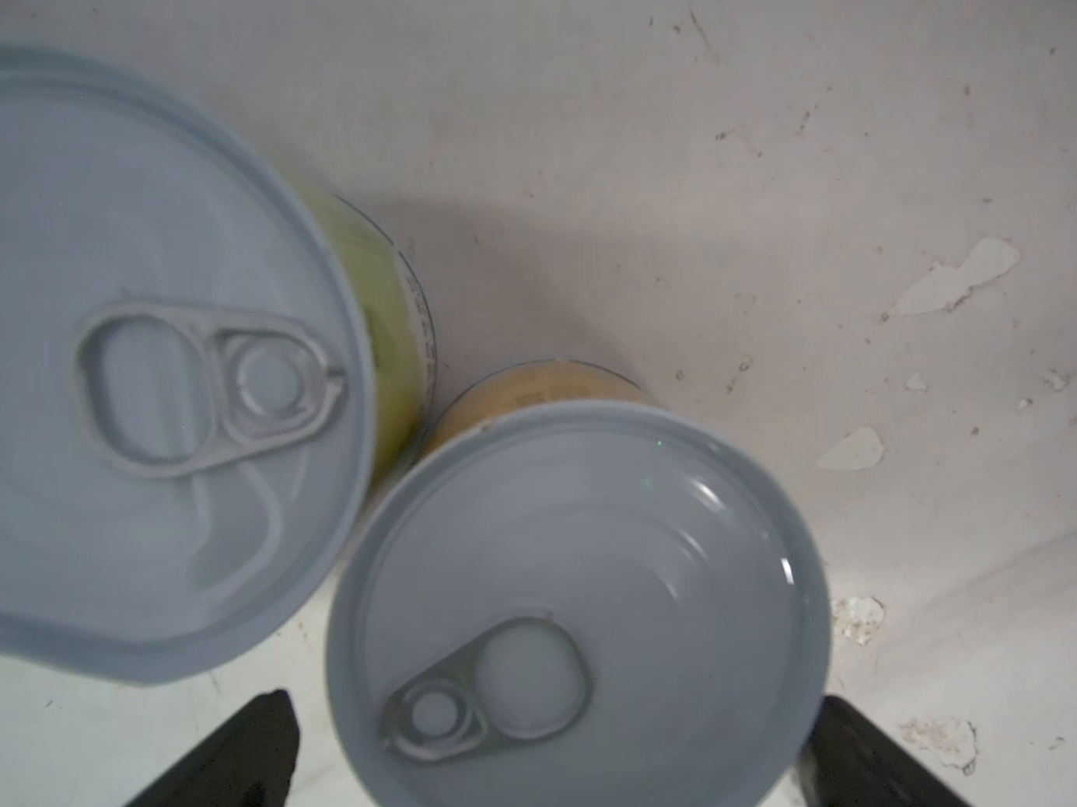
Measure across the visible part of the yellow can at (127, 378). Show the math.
Physical span ≈ 7.2 cm
Endpoints: (127, 75), (127, 680)
Span in pixels = 680 - 75 = 605 px
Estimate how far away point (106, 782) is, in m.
0.144
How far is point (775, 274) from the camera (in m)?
0.129
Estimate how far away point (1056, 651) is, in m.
0.159
